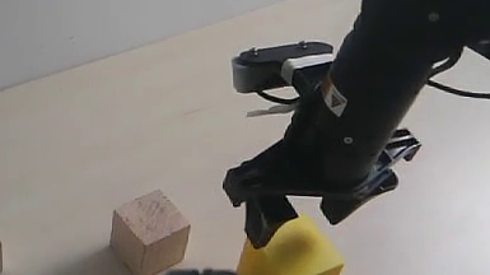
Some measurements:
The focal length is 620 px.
### What distance separates the tiny wood cube at <149, 229> from the camera?
533 mm.

### the tiny wood cube at <149, 229> broader than 40 mm
Reply YES or NO.
YES.

